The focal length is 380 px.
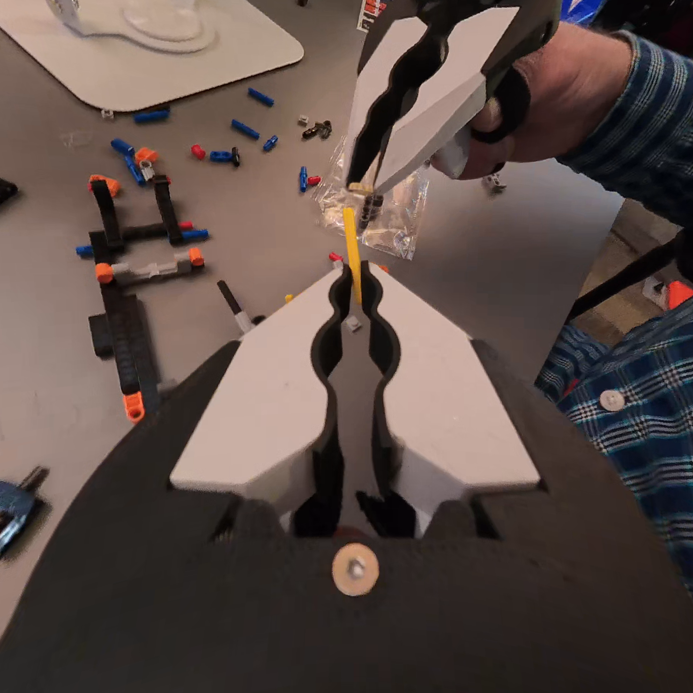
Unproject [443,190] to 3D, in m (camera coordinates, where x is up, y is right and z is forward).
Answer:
(0.148, 0.090, 0.336)

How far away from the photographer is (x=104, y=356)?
203mm

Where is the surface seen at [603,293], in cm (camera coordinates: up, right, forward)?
(10.1, 47.0, 67.0)

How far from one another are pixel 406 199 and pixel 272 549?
0.306 metres

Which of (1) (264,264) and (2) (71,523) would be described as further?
(1) (264,264)

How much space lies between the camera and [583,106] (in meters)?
0.221

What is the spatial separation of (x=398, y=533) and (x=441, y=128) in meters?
0.197

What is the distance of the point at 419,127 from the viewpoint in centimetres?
14.8

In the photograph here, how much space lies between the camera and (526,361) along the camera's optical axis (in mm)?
278

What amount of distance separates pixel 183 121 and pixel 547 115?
265 millimetres

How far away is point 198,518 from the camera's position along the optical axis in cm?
6.2

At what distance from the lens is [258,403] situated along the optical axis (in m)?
0.080

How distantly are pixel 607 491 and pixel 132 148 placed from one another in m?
0.315

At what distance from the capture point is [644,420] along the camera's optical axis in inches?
7.56

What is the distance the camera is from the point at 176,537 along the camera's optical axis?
0.197 ft

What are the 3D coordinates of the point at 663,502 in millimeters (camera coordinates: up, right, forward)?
(-67, 139, 170)

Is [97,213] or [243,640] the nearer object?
[243,640]

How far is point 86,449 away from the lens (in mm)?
185

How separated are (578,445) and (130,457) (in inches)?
3.19

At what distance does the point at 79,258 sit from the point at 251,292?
0.321 feet
